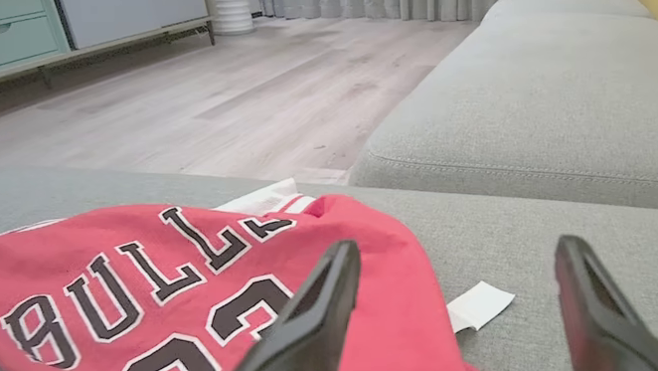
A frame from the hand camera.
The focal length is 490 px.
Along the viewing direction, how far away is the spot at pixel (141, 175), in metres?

0.539 m.

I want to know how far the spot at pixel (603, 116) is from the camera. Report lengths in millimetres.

566 mm.

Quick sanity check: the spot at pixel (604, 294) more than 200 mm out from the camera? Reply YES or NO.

NO.

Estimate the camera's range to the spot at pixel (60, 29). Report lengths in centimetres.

234.0 cm.

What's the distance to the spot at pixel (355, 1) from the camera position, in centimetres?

378.3 cm.

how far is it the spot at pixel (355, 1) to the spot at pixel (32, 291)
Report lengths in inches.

148.7 in.

